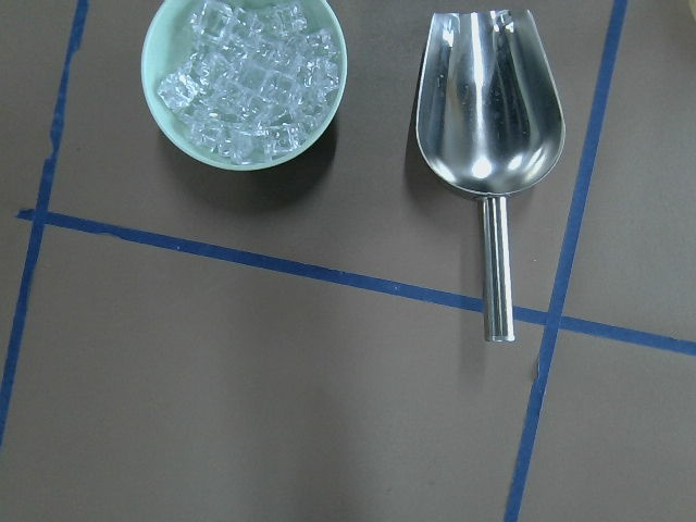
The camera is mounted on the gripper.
Tell me the distance between the spot at 137,474 and the spot at 509,477. (Unit: cm) Return JSON. -> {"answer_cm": 28.4}
Please tell me the depth of the spot at 264,282 as seen from the camera. (Unit: cm) Return JSON. -> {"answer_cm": 38.4}
In this picture, how far from the camera is the spot at 15,53 in cm? Return JSON. -> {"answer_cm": 39.3}
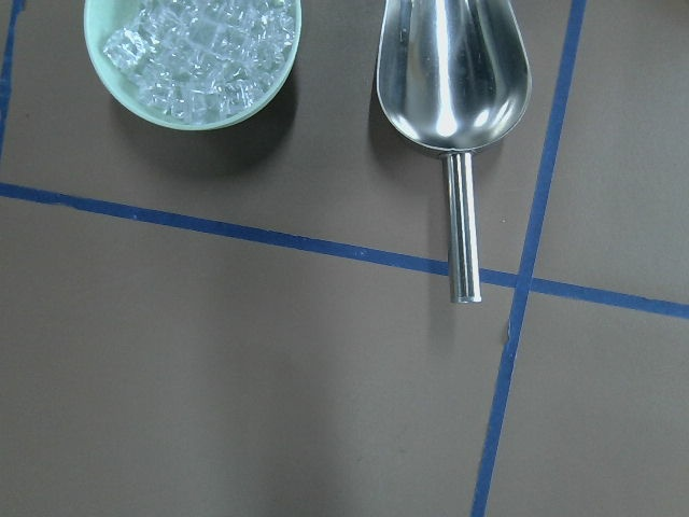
Tell me the distance between the spot at 313,379 and the spot at 446,285. (Unit: cm) Return JSON. -> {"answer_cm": 11.9}
Please tell me the depth of the spot at 544,182 as seen from the camera. (Unit: cm) Return JSON. -> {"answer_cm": 35.8}
In this picture, how far from the camera is the spot at 181,401 in cm? Return JSON. -> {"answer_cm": 37.1}
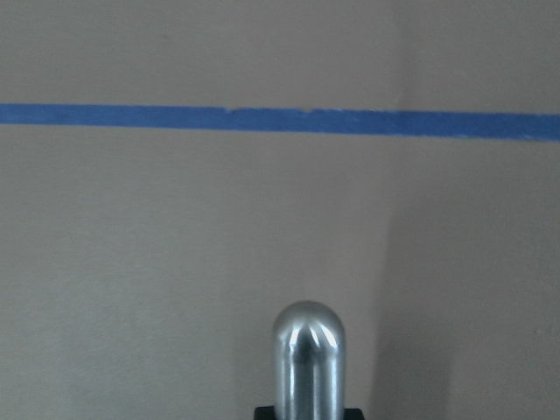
Tell me the distance between the spot at 152,299 and the spot at 321,253. (Unit: cm) Return JSON. -> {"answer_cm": 9.2}
Please tell me the depth of the spot at 248,99 as seen from the camera. (Unit: cm) Return JSON. -> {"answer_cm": 17.1}
In this picture, how far from the camera is the spot at 463,127 in cm? Return JSON. -> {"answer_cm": 15.5}
